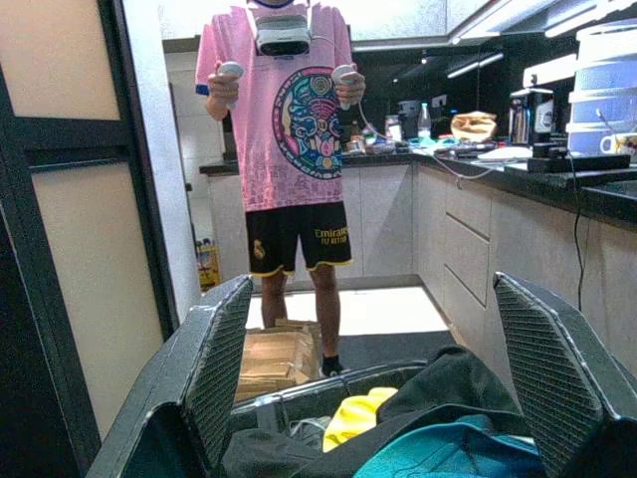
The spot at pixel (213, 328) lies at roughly 8.3cm from the camera.
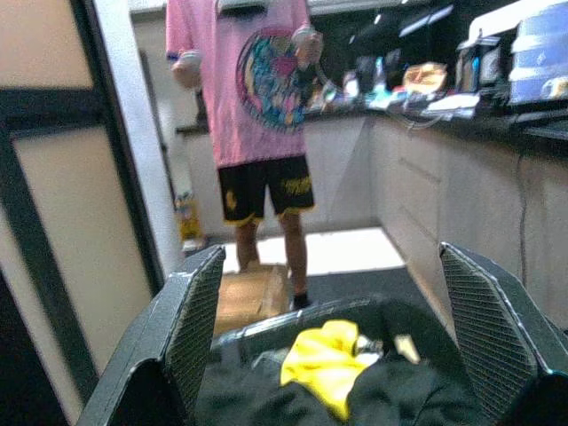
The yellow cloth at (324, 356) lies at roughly 33.1cm from the camera.
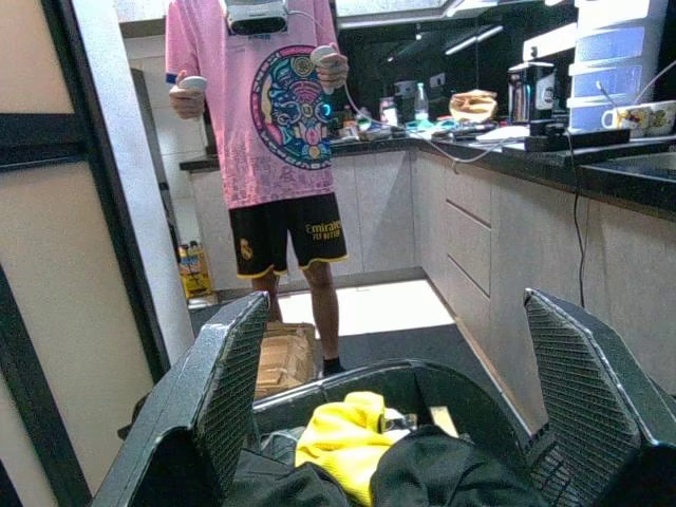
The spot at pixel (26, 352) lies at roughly 72.0cm from the camera.
